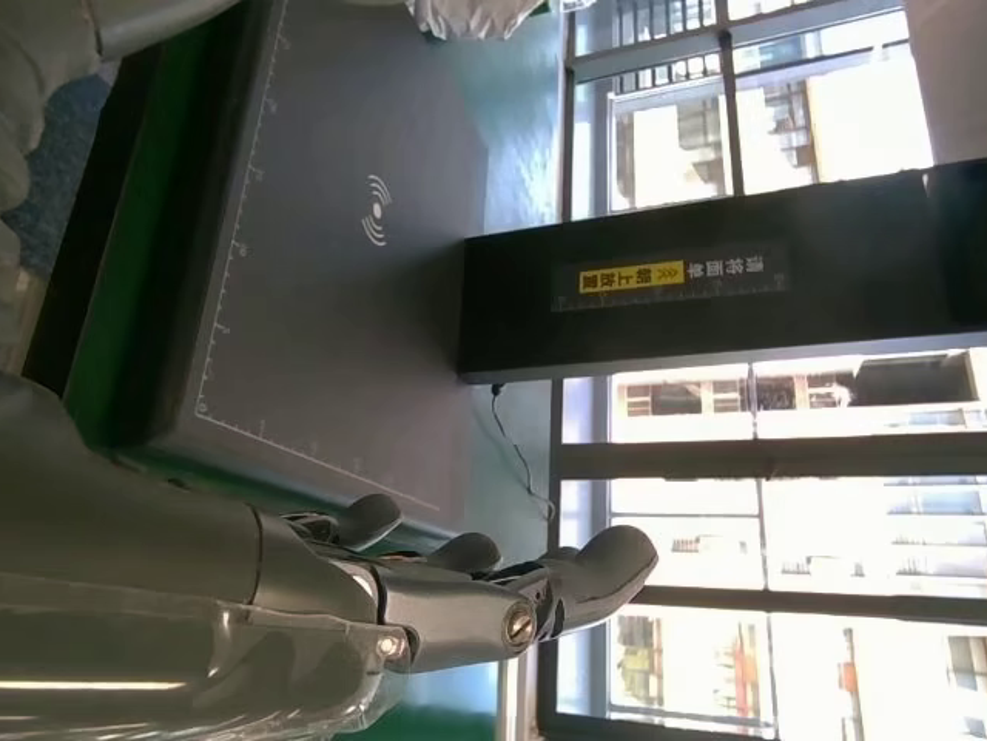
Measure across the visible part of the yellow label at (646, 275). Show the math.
Real size ≈ 9.1 cm
Endpoints: (578, 283), (684, 271)
Apparent size = √((684 - 578)² + (283 - 271)²) = 107 px
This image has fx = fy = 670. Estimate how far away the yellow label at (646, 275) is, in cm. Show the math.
Distance = focal length · real size / apparent size = 670 · 9.1 / 107 = 57.0 cm
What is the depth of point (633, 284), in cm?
57.7
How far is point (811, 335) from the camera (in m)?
0.51
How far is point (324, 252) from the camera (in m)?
0.42
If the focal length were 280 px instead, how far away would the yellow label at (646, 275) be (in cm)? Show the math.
Distance = focal length · real size / apparent size = 280 · 9.1 / 107 = 23.8 cm
